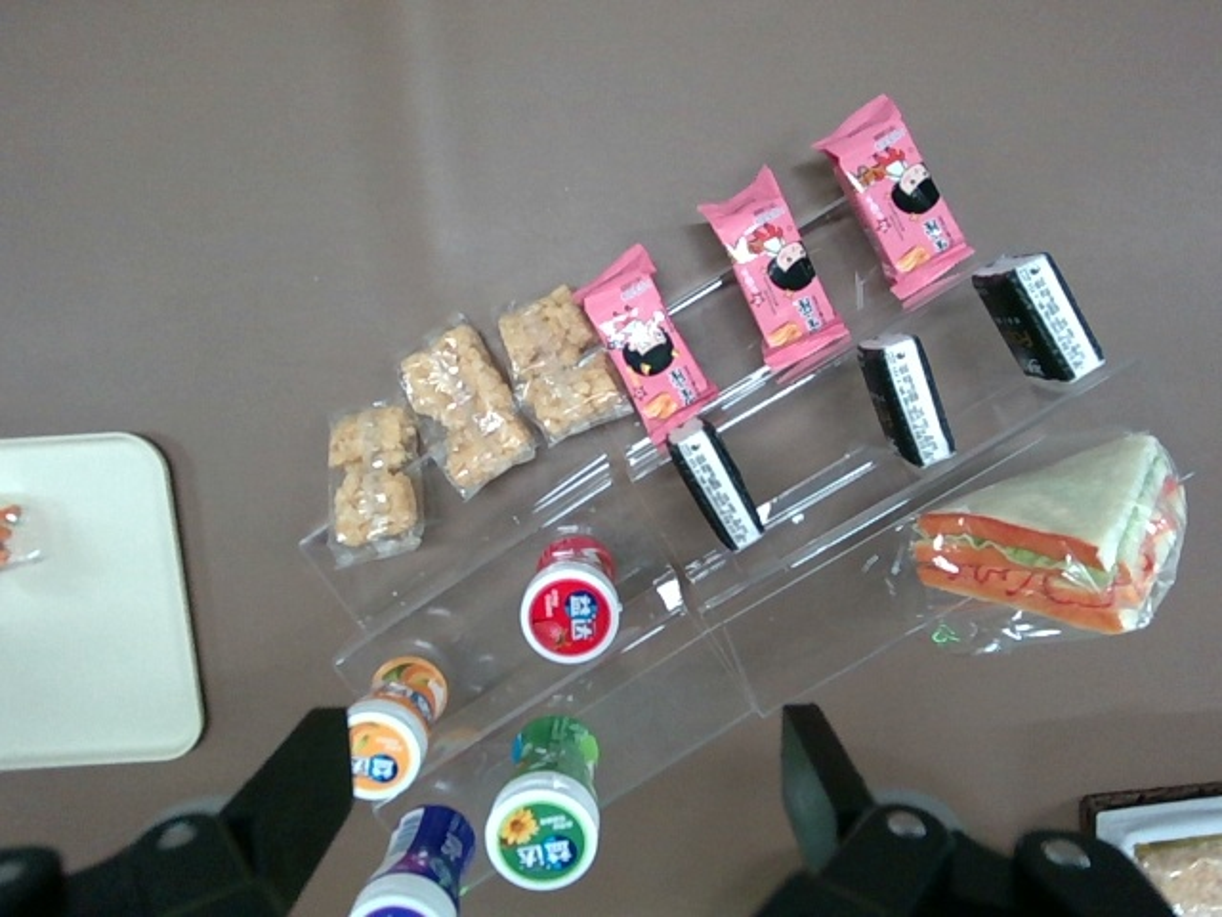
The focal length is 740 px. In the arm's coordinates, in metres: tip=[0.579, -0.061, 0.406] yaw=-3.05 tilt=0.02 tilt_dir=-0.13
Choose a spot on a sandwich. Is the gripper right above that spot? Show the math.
Sandwich: at (1072, 539)
Where the gripper would land: (622, 464)
Error right in the image ≈ 0.204 m
Error up in the image ≈ -0.007 m
Image right, in the arm's axes = (cos(yaw), sin(yaw)) = (cos(-3.05), sin(-3.05)) = (-0.996, -0.091)
Image up, in the arm's axes = (-sin(yaw), cos(yaw)) = (0.091, -0.996)
Move = error right * image right + error up * image up = 0.204 * (-0.996, -0.091) + (-0.007) * (0.091, -0.996) = (-0.204, -0.012) m
New position = tip + move = (0.579, -0.061) + (-0.204, -0.012) = (0.375, -0.073) m
Length of the move = sqrt((-0.204)^2 + (-0.012)^2) = 0.204 m
Lined up (within 0.02 m)? 0.204 >= 0.02, so no
